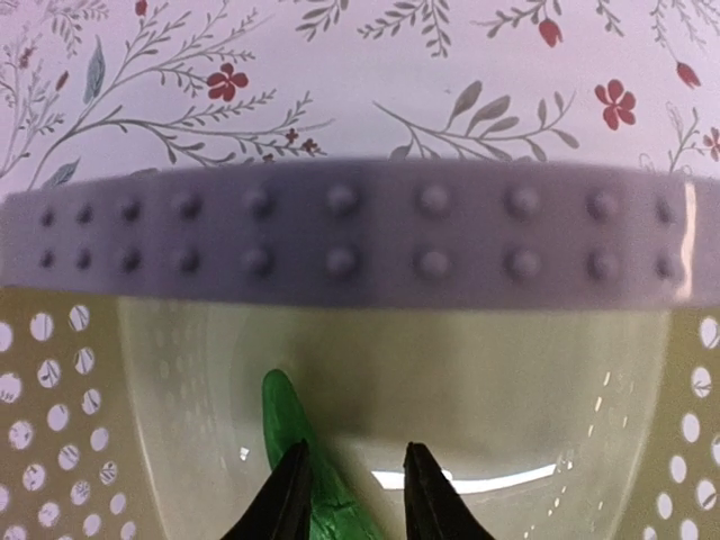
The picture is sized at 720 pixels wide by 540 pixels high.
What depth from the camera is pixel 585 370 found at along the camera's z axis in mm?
101

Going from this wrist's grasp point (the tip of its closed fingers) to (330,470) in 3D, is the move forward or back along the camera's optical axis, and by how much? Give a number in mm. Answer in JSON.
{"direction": "forward", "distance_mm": 19}

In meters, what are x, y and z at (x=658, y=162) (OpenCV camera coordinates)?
(0.098, -0.033, 0.095)

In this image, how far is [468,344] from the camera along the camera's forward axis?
0.345 feet

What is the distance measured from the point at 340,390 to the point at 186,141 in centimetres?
9.6

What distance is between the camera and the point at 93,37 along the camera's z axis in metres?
0.120

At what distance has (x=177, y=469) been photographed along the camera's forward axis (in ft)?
0.408

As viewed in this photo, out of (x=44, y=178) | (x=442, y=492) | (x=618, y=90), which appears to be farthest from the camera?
(x=44, y=178)

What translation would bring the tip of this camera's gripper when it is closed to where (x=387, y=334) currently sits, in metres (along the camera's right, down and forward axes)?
(0.008, -0.032, 0.015)

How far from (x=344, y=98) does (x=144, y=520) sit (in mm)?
179

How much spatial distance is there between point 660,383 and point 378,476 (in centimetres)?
10.2

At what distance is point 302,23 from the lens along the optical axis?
0.108 meters

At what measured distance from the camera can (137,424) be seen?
0.125 meters

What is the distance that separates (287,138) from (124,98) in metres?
0.073

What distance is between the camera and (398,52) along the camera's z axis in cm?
10.5

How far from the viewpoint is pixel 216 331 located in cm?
11.6

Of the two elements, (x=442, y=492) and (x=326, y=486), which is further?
(x=326, y=486)

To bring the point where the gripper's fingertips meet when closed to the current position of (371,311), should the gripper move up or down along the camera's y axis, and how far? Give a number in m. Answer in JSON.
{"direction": "up", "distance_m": 0.039}

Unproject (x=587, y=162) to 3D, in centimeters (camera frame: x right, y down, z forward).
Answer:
(7.0, -3.1, 9.9)

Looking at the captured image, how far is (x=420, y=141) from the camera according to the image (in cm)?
10.6

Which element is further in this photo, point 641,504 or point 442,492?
point 641,504

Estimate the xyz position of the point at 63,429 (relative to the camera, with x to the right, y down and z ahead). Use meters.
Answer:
(-0.094, 0.053, 0.090)

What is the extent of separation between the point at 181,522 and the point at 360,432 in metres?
0.097

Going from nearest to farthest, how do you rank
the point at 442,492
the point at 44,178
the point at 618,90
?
the point at 442,492, the point at 618,90, the point at 44,178

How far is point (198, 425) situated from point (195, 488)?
0.032 m

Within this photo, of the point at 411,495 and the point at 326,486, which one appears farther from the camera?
the point at 326,486

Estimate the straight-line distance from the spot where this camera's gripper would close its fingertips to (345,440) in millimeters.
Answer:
20
